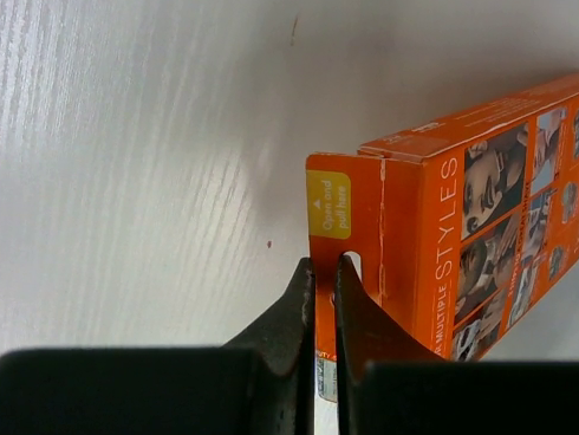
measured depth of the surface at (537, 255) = 18.9 cm
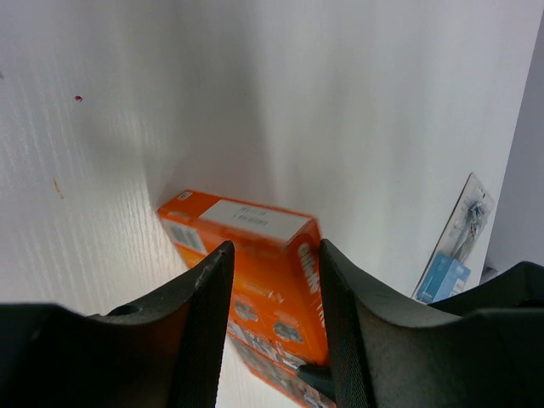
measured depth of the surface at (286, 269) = 14.0 cm
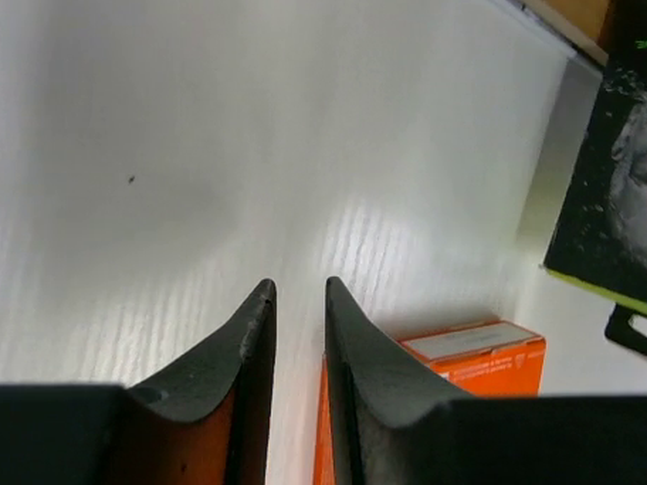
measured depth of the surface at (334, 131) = 18.9 cm
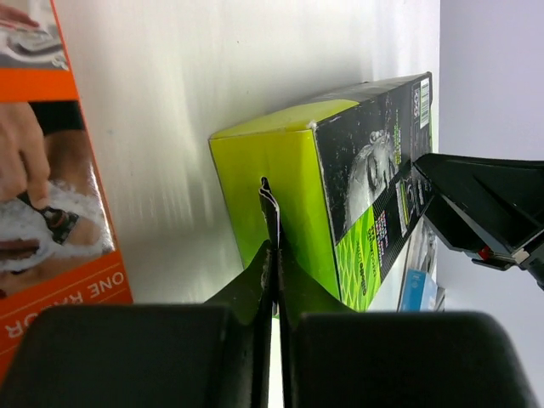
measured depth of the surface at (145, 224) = 12.3 cm
